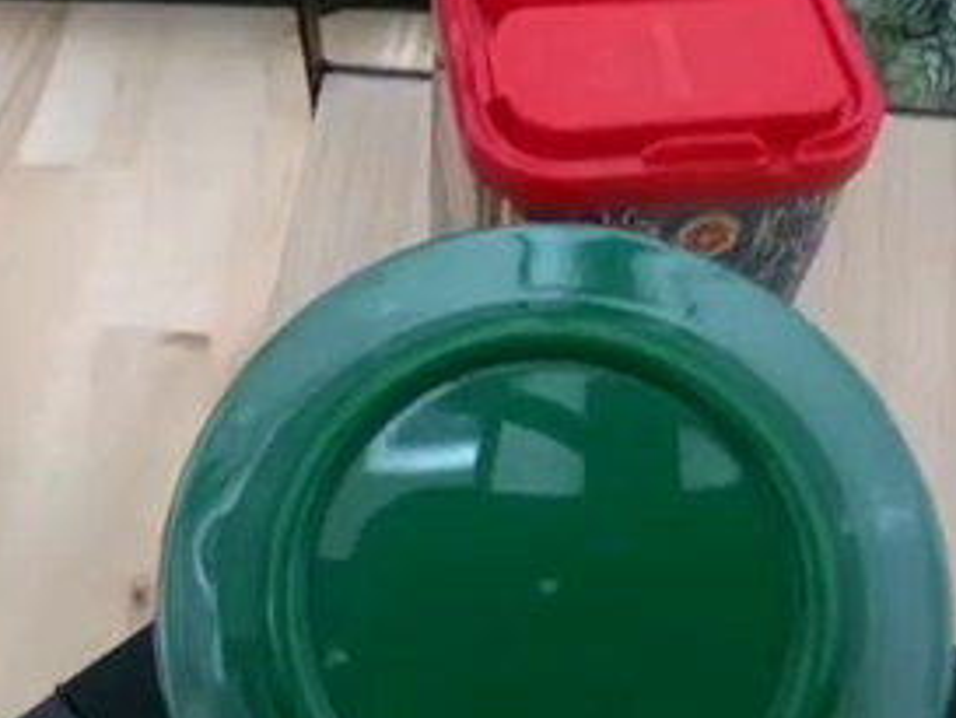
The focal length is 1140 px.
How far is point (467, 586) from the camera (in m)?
0.064
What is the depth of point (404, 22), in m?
0.477
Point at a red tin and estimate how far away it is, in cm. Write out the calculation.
Position in the image: (646, 29)
Endpoints: (440, 34), (841, 7)
Size in the image = √((841 - 440)² + (34 - 7)²) = 402 px
Real size ≈ 4.8 cm
Depth = focal length · real size / size in the image = 1140 · 4.8 / 402 = 13.6 cm
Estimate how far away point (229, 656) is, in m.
0.065
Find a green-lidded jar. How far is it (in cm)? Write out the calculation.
Position in the image: (558, 600)
Endpoints: (159, 621), (954, 621)
Size in the image = 954 - 159 = 795 px
Real size ≈ 4.5 cm
Depth = focal length · real size / size in the image = 1140 · 4.5 / 795 = 6.5 cm
